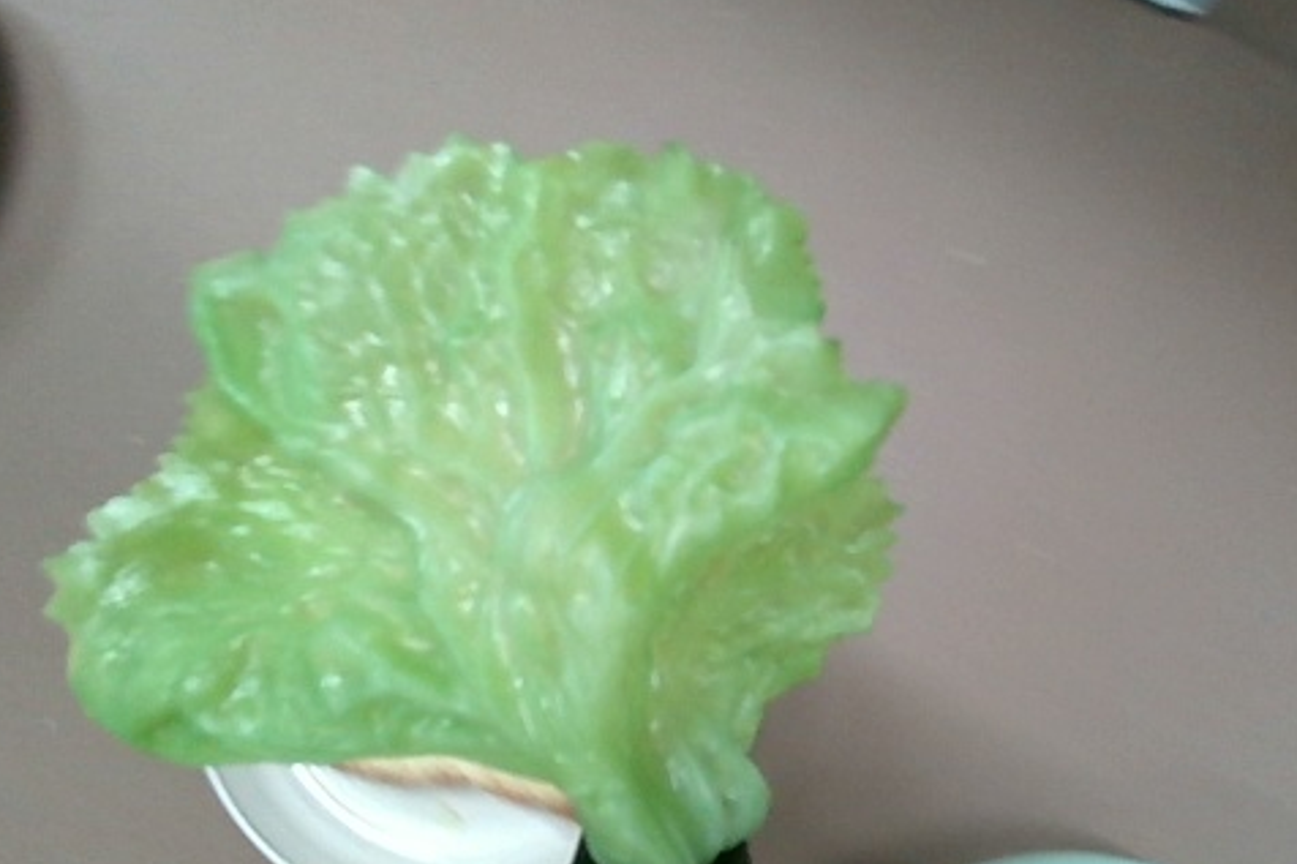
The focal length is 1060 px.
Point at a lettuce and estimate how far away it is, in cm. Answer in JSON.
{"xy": [513, 491], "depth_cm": 11.8}
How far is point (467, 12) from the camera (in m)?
0.435
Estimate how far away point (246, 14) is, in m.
0.444
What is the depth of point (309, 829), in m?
0.371
